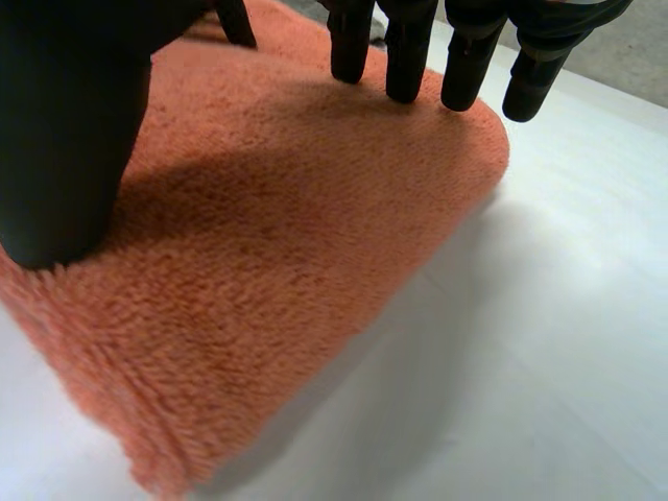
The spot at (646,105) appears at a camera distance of 0.50 m.
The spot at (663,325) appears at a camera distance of 0.17 m.
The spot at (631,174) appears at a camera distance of 0.29 m.
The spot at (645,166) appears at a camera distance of 0.31 m.
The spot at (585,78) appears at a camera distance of 0.57 m.
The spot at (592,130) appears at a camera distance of 0.35 m.
